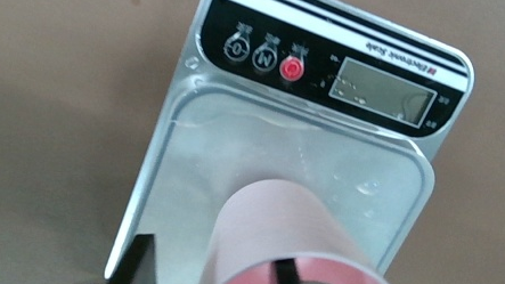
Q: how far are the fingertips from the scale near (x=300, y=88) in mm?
98 millimeters
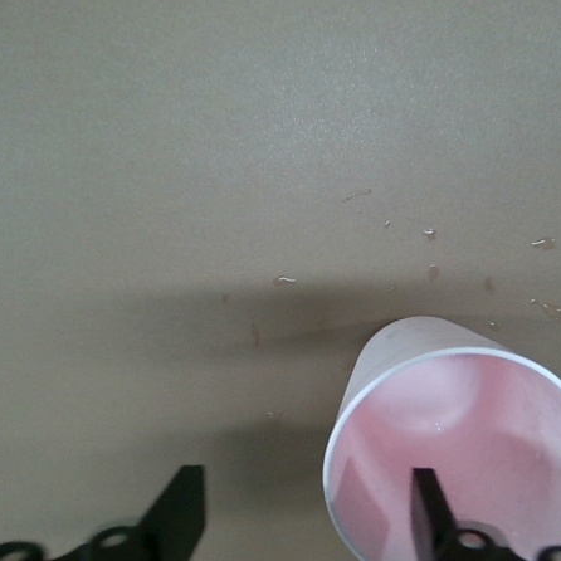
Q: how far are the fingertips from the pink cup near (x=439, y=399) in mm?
79 millimeters
